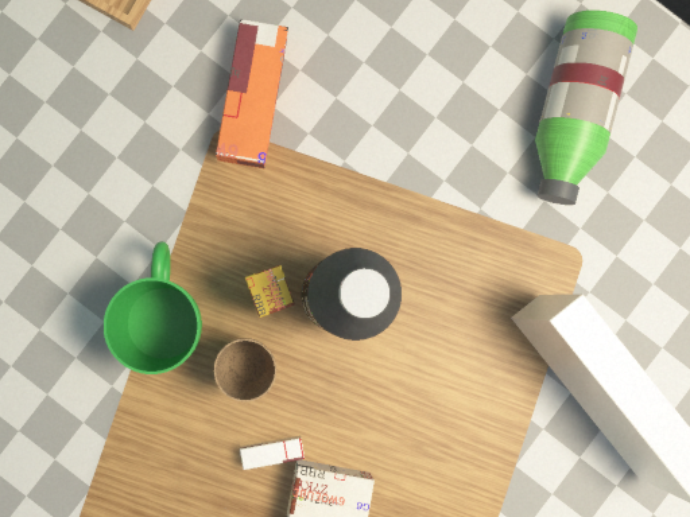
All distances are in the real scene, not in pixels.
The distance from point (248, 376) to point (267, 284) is 11.2 centimetres.
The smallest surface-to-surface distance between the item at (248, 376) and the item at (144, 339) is 1.8 centimetres.
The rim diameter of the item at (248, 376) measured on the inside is 4.5 centimetres.
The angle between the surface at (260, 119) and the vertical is 90°.
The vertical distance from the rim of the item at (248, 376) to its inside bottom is 5.6 centimetres.
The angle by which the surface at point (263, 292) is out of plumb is 90°.
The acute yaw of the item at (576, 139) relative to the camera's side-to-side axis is 75°.
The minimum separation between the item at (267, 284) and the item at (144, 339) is 4.2 centimetres.
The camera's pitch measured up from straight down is 6°.
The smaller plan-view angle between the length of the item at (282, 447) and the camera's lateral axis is 10°.
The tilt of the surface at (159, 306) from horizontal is 0°.
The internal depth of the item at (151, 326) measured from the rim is 6.7 centimetres.
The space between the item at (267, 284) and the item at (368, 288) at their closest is 0.9 centimetres.
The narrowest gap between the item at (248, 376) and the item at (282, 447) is 4.5 centimetres.
